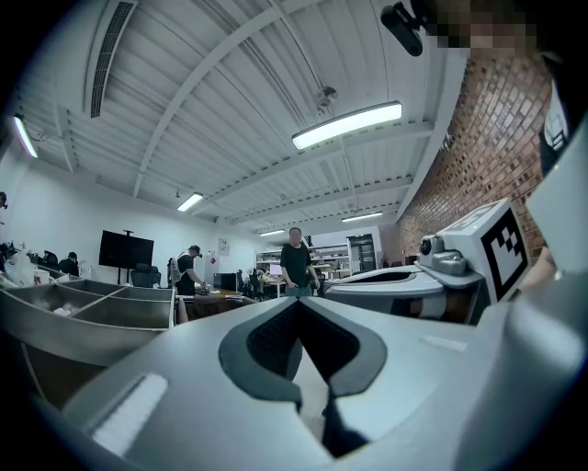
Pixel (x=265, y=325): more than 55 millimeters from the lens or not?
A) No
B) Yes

B) Yes

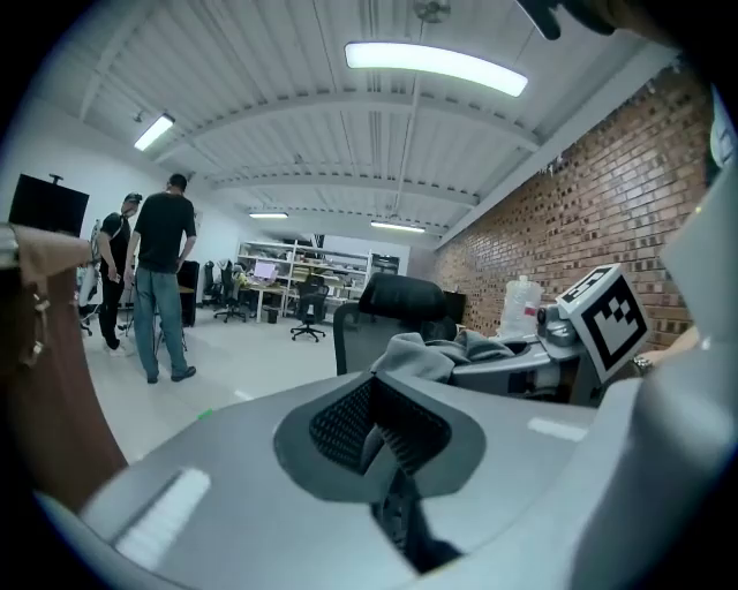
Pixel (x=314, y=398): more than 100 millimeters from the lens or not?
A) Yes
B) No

B) No

